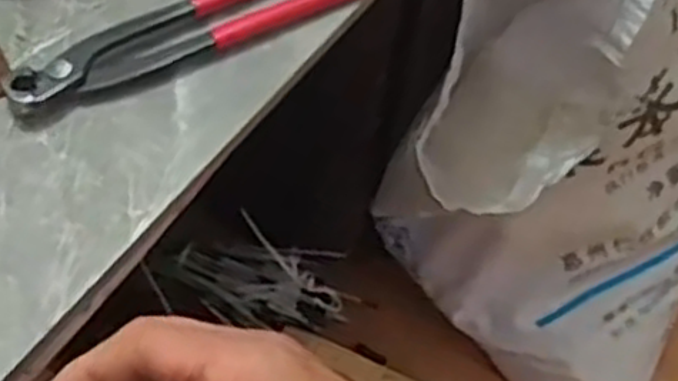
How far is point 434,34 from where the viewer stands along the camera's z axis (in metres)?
0.845

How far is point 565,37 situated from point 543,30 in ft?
0.068

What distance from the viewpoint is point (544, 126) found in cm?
87.6

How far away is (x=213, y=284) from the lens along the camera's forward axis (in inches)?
48.65

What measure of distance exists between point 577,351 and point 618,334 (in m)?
0.060

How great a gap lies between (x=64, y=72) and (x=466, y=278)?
779mm

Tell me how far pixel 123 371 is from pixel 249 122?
0.181 meters

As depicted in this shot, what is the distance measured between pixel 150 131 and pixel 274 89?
0.220 feet

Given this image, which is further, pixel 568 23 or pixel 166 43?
pixel 568 23

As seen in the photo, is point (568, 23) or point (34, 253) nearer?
point (34, 253)

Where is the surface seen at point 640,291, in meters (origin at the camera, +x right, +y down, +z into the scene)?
(0.375, 0.125, 1.204)

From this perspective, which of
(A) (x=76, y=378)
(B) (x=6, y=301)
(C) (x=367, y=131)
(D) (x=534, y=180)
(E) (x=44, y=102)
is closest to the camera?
(A) (x=76, y=378)

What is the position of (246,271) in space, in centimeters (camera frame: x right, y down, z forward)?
(-11.8, 10.2, 121.7)

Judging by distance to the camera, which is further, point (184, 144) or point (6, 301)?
point (184, 144)

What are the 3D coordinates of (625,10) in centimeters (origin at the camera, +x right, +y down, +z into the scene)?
(22.9, -14.4, 75.0)

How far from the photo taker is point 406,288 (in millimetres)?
1229

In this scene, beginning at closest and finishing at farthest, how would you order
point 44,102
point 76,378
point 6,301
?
1. point 76,378
2. point 6,301
3. point 44,102

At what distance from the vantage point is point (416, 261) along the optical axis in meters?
1.162

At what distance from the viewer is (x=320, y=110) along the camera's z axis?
903 millimetres

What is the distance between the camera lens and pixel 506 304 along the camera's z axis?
3.799 feet

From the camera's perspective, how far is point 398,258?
47.78 inches

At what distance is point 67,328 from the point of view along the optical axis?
405 millimetres

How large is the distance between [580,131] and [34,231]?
1.778 ft
